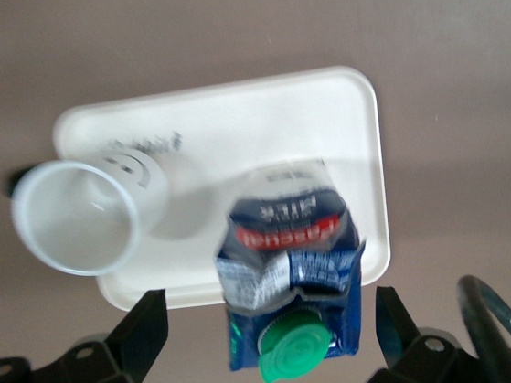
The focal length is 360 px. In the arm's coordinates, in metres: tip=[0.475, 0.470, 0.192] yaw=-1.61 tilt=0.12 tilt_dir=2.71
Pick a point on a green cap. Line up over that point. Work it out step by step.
Green cap: pixel (293, 345)
Where the gripper would land: (272, 287)
Offset right in the image: about 0.011 m
Offset up in the image: about -0.024 m
Image right, in the arm's axes = (cos(yaw), sin(yaw)) = (cos(-1.61), sin(-1.61)) = (-0.039, -0.999)
Image up, in the arm's axes = (-sin(yaw), cos(yaw)) = (0.999, -0.039)
Move = offset right * image right + offset up * image up = 0.011 * (-0.039, -0.999) + (-0.024) * (0.999, -0.039) = (-0.024, -0.010) m
Target = tip + move = (0.475, 0.470) + (-0.024, -0.010) = (0.451, 0.460) m
Distance to move = sqrt((-0.024)^2 + (-0.010)^2) = 0.026 m
Lined up to begin with (within 0.02 m)? 0.026 >= 0.02, so no
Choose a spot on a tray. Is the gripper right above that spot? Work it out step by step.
Tray: pixel (207, 135)
Where the gripper would land: (272, 287)
Offset right in the image: about -0.078 m
Offset up in the image: about 0.047 m
Image right, in the arm's axes = (cos(yaw), sin(yaw)) = (cos(-1.61), sin(-1.61)) = (-0.039, -0.999)
Image up, in the arm's axes = (-sin(yaw), cos(yaw)) = (0.999, -0.039)
Move = offset right * image right + offset up * image up = -0.078 * (-0.039, -0.999) + 0.047 * (0.999, -0.039) = (0.050, 0.076) m
Target = tip + move = (0.475, 0.470) + (0.050, 0.076) = (0.525, 0.546) m
Distance to move = sqrt(0.050^2 + 0.076^2) = 0.091 m
Lined up (within 0.02 m)? 0.091 >= 0.02, so no
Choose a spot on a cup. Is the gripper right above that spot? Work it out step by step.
Cup: pixel (82, 213)
Where the gripper would land: (272, 287)
Offset right in the image: about -0.183 m
Offset up in the image: about -0.015 m (as if seen from straight overhead; perspective puts the point's pixel above the landing spot)
Image right, in the arm's axes = (cos(yaw), sin(yaw)) = (cos(-1.61), sin(-1.61)) = (-0.039, -0.999)
Image up, in the arm's axes = (-sin(yaw), cos(yaw)) = (0.999, -0.039)
Move = offset right * image right + offset up * image up = -0.183 * (-0.039, -0.999) + (-0.015) * (0.999, -0.039) = (-0.008, 0.183) m
Target = tip + move = (0.475, 0.470) + (-0.008, 0.183) = (0.467, 0.653) m
Distance to move = sqrt((-0.008)^2 + 0.183^2) = 0.183 m
Lined up (within 0.02 m)? 0.183 >= 0.02, so no
